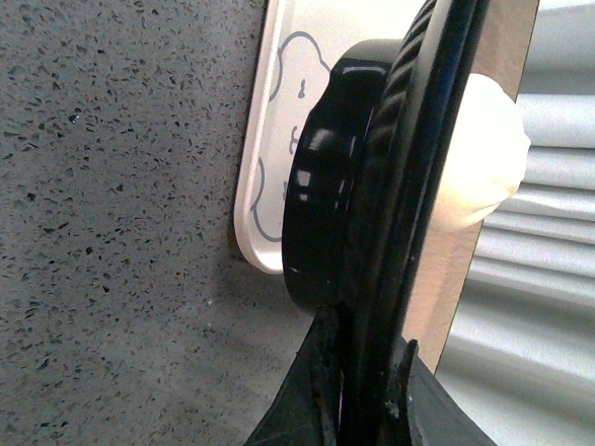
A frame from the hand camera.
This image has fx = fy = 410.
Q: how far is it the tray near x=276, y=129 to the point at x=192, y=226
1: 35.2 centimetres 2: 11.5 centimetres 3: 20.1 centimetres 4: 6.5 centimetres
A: 4
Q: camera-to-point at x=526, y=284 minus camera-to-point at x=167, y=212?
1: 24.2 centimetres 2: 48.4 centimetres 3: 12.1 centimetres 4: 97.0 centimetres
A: 1
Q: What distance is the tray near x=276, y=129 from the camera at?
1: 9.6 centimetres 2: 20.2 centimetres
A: 2
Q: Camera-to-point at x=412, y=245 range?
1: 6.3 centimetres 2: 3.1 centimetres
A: 1
